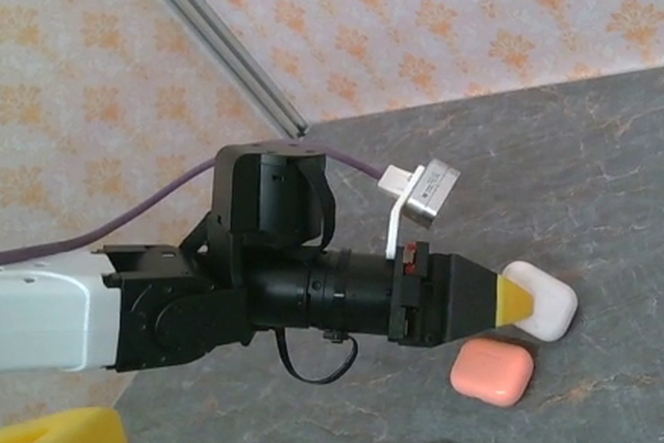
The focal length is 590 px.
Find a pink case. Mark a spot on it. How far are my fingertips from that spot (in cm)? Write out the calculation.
Where the fingertips would meet: at (420, 435), depth ~ 9.3 cm
Pink case: at (491, 372), depth ~ 41.8 cm
Forward = object depth - fingertip depth = 41.8 - 9.3 = 32.5 cm
Right of the fingertips ~ 5.1 cm
Down from the fingertips ~ 7.8 cm
Total distance = sqrt(forward**2 + right**2 + down**2) = sqrt(32.5**2 + 5.1**2 + 7.8**2) = 33.8 cm
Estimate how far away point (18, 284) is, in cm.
30.4
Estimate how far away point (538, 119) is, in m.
0.621
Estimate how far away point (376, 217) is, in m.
0.657
